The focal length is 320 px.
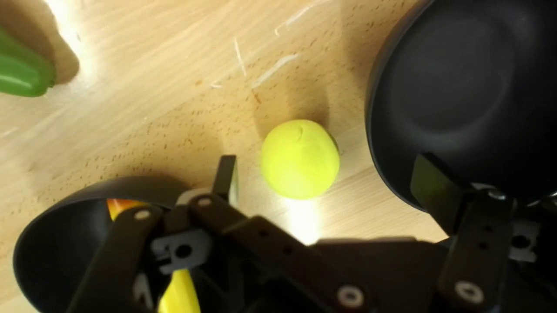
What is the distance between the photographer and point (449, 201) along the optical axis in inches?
4.99

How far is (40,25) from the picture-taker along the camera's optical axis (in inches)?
9.08

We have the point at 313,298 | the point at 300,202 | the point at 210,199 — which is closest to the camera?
the point at 313,298

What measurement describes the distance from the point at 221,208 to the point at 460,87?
229 millimetres

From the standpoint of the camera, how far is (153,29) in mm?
232

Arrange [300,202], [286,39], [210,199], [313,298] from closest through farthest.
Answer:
[313,298] < [210,199] < [286,39] < [300,202]

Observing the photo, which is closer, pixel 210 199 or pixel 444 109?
pixel 210 199

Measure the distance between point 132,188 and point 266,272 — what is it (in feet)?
0.639

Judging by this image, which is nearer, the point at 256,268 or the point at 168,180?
the point at 256,268

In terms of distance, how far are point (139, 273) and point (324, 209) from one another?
0.760ft

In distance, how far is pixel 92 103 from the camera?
25.5 centimetres

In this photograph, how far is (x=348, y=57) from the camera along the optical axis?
0.241 meters

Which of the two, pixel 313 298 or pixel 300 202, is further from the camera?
pixel 300 202

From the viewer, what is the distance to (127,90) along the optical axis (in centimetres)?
25.1

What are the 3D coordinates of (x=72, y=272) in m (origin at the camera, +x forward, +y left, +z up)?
(0.282, 0.183, -0.101)

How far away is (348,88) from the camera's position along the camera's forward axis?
25.1 cm

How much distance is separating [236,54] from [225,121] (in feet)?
0.175

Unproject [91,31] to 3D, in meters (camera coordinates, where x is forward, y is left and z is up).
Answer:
(0.233, 0.137, 0.092)

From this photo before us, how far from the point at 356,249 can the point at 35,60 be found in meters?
0.253

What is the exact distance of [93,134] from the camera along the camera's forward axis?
0.267m

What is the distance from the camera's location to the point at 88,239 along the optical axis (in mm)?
293

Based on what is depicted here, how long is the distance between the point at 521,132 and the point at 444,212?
0.183 meters

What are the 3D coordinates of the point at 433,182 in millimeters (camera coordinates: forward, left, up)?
(139, -67, -11)
